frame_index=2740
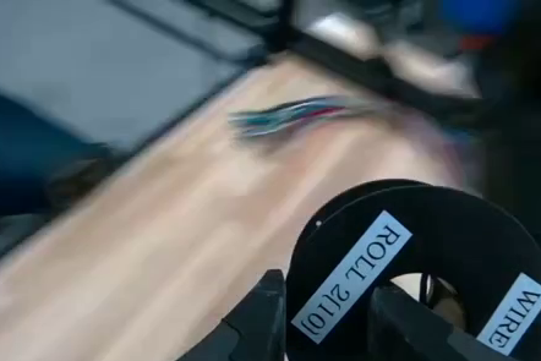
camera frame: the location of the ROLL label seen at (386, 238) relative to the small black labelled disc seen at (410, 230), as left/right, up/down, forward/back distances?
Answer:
Left: 0.7 centimeters, down: 0.2 centimeters and back: 0.0 centimeters
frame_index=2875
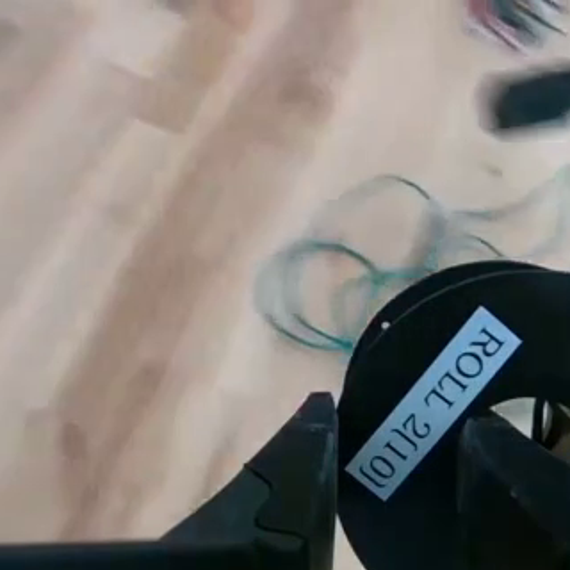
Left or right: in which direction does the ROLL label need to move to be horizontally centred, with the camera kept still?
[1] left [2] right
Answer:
1
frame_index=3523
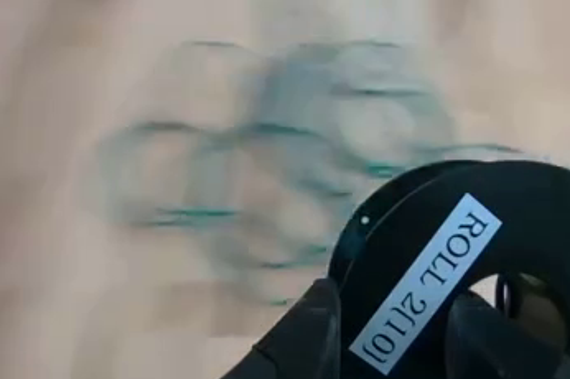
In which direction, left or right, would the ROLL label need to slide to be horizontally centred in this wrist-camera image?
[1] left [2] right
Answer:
1
